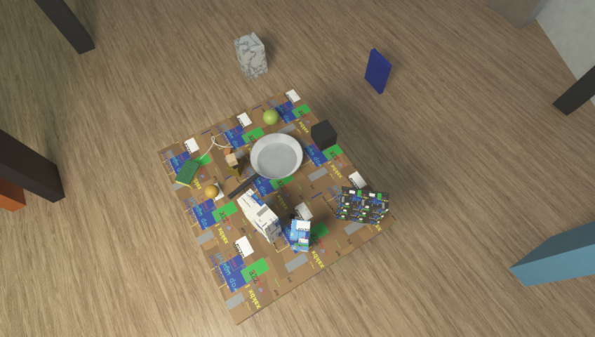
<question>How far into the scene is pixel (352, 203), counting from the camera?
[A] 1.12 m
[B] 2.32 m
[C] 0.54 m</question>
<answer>[A]</answer>
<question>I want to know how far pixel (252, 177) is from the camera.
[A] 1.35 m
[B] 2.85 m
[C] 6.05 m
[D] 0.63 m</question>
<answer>[A]</answer>
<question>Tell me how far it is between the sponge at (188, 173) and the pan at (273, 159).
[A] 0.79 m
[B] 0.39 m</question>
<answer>[B]</answer>
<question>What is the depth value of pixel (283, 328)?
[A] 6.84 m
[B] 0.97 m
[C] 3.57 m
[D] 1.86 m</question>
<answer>[D]</answer>
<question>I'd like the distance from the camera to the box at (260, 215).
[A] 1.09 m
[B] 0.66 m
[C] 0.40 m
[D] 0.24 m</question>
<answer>[A]</answer>
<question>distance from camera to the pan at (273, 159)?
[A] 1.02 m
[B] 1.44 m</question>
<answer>[B]</answer>
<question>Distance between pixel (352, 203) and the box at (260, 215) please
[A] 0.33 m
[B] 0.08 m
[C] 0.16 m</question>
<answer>[A]</answer>
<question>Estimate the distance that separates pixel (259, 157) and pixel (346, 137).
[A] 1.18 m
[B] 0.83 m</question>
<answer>[A]</answer>
